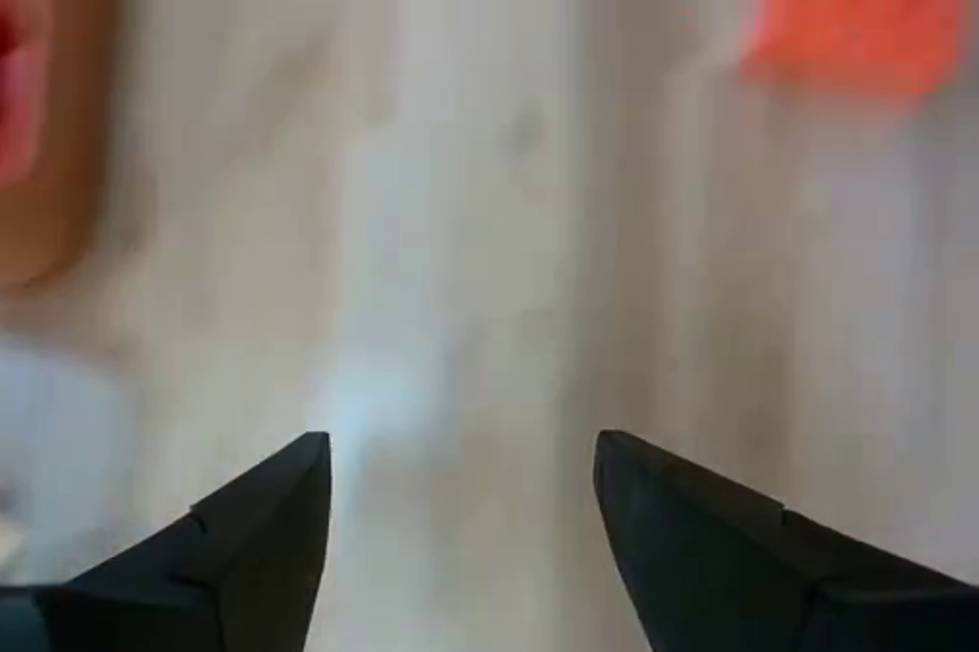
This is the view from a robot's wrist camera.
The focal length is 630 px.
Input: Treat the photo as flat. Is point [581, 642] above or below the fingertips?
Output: below
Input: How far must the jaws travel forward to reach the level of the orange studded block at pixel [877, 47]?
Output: 0.150 metres
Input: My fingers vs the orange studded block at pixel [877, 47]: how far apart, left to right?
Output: 0.159 metres to the right
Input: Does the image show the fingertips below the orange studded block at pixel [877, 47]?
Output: yes
